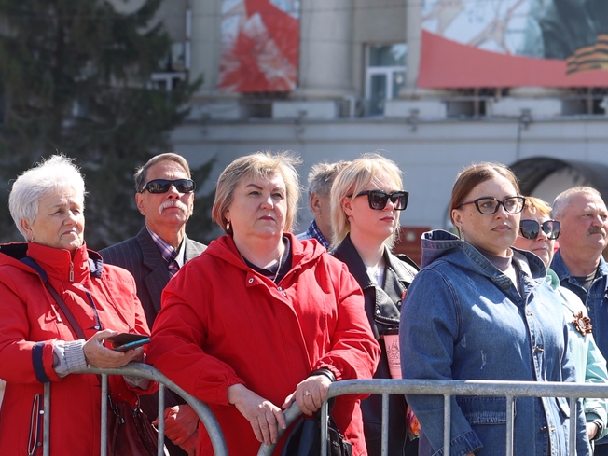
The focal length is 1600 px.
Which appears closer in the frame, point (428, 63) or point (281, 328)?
point (281, 328)

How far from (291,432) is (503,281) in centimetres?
87

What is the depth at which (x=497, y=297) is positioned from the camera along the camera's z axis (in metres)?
5.32

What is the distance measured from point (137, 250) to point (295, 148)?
29.1 meters

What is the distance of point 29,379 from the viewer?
5326 millimetres

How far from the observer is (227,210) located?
17.7 feet

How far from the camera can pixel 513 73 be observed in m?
33.4

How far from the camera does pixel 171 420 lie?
5.55 m

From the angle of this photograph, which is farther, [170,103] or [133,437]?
[170,103]

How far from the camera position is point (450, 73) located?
111 feet

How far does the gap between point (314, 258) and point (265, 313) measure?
0.89 feet

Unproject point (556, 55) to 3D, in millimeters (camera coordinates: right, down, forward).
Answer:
(5168, -3537, 32926)

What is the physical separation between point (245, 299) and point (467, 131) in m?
29.2

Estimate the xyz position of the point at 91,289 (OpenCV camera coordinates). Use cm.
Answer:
(-76, 22, 568)

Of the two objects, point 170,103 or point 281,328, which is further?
point 170,103

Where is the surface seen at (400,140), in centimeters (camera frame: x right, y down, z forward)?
(210, -191, 3489)

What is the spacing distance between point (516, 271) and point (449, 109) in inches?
1155

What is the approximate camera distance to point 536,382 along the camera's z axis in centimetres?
503

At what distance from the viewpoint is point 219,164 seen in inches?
1444

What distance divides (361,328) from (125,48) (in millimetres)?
31786

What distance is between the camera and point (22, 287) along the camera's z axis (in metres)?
5.51
